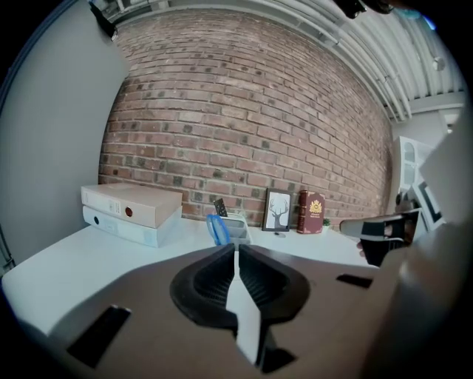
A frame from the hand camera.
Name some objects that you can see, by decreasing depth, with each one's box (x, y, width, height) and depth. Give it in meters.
- framed deer picture: [262, 188, 30, 44], 0.530 m
- dark red book: [297, 190, 28, 44], 0.519 m
- white desk organizer: [222, 212, 31, 38], 0.330 m

